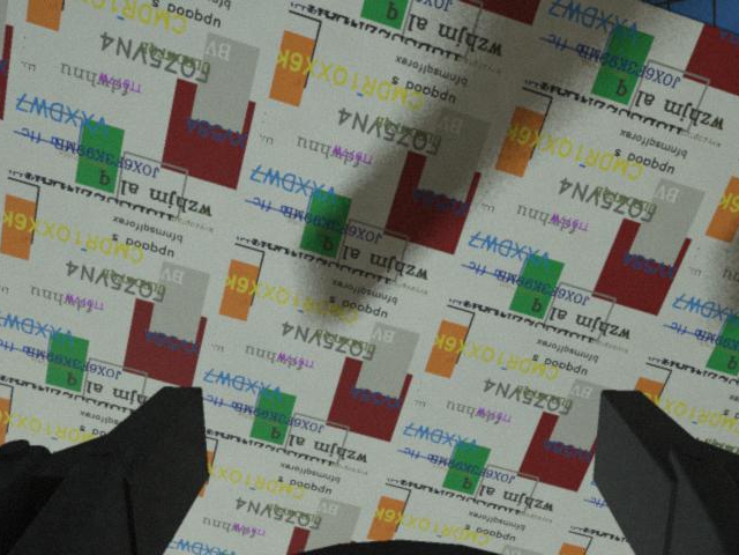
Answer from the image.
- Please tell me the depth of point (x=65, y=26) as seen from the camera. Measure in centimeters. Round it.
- About 13 cm.
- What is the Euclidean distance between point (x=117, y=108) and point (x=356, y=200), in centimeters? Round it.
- About 6 cm.
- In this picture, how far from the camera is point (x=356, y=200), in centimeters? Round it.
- About 13 cm.
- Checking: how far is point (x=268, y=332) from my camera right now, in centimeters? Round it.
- About 14 cm.
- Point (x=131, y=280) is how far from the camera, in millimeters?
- About 143 mm.
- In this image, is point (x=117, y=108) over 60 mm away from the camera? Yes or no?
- Yes.
